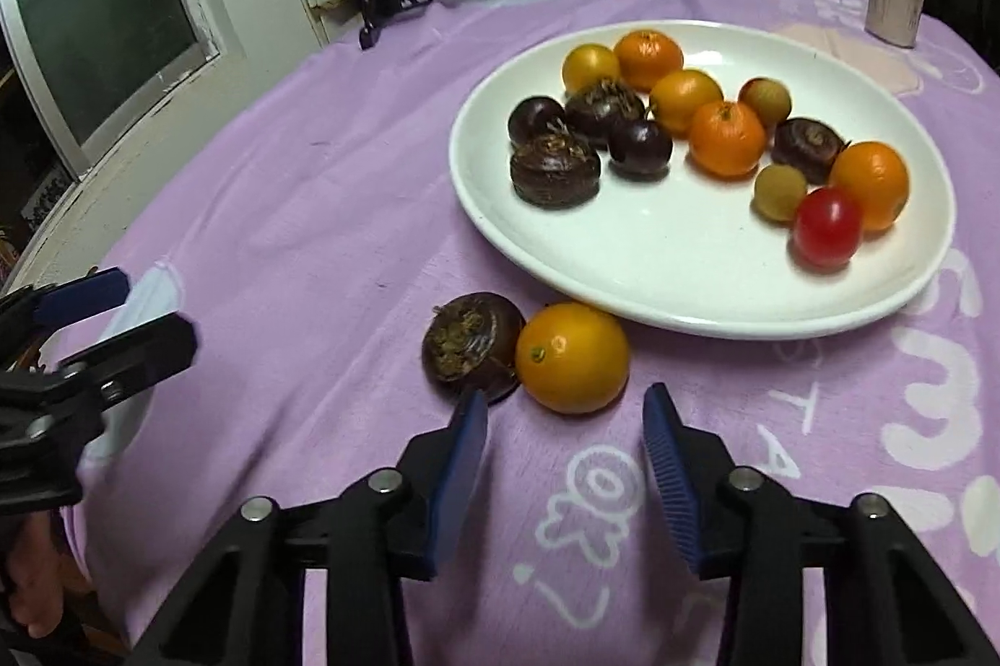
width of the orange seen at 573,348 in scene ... 3 centimeters
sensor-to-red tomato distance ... 15 centimeters
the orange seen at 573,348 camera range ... 13 centimeters
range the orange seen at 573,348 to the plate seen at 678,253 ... 7 centimeters
